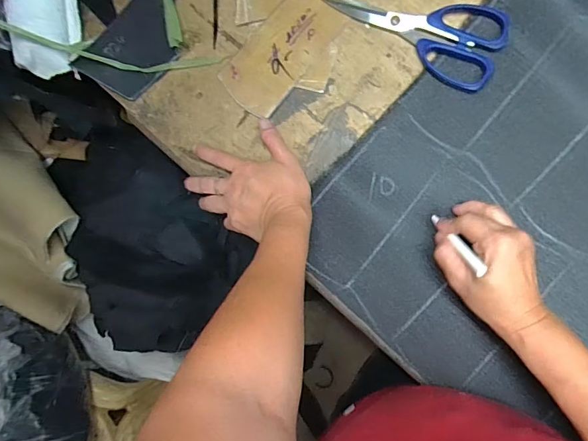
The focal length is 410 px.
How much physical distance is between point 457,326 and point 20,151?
675mm

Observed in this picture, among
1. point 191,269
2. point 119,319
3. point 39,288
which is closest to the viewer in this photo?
point 191,269

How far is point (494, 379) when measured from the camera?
375 mm

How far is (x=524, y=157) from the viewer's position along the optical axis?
0.379 metres

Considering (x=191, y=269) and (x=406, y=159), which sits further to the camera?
(x=191, y=269)

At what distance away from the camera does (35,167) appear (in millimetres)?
706

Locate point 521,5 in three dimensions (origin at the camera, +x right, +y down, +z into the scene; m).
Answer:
(0.218, -0.205, 0.373)

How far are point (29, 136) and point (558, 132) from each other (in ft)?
2.687

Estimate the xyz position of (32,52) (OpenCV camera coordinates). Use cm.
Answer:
(-27.0, -17.5, 47.4)

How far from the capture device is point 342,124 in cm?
42.9

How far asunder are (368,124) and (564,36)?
0.199 metres

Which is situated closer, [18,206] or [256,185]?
[256,185]

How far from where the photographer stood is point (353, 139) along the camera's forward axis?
1.394 feet

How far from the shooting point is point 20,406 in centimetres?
74.1

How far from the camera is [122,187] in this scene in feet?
2.138

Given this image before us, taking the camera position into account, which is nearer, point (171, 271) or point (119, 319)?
point (171, 271)

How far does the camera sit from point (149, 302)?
2.137 ft

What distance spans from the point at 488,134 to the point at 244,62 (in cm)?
26.5

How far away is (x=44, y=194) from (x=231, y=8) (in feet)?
1.485

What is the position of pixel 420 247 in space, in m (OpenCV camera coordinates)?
(0.128, 0.028, 0.400)

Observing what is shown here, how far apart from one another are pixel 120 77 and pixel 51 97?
20.8 cm

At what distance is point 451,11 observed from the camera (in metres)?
0.397

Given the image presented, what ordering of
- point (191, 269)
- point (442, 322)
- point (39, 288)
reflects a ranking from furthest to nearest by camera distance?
point (39, 288), point (191, 269), point (442, 322)
